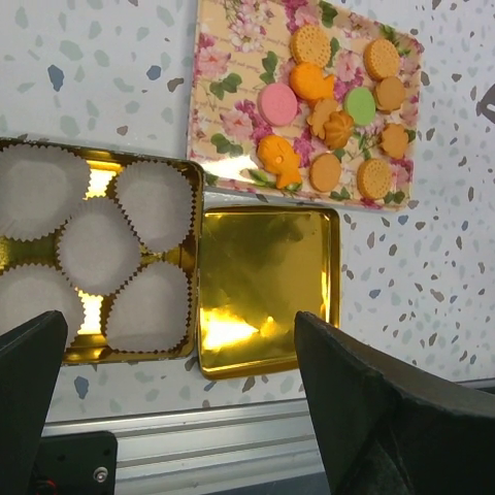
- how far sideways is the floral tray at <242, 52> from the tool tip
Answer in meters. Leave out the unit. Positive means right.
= 0.053
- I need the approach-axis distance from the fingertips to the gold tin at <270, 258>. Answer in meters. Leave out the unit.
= 0.202
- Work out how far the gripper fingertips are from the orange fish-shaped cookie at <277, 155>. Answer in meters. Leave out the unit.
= 0.301
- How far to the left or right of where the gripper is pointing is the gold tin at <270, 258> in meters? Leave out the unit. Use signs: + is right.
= 0.085
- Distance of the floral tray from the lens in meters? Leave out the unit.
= 0.405
